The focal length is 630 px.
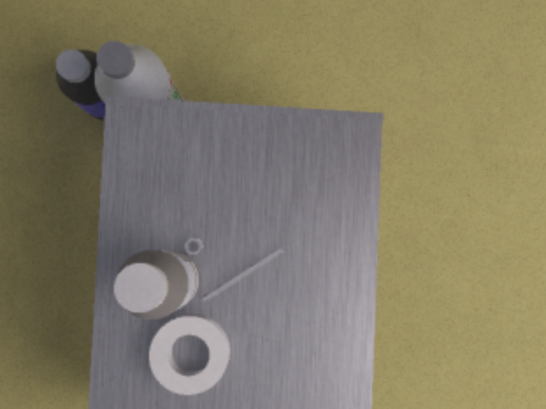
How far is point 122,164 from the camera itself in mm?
522

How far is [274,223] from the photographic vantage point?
519mm

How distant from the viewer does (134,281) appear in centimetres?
39.0

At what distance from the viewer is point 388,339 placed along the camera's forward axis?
0.766 metres

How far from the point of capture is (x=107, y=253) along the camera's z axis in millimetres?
517

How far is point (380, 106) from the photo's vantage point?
788 mm
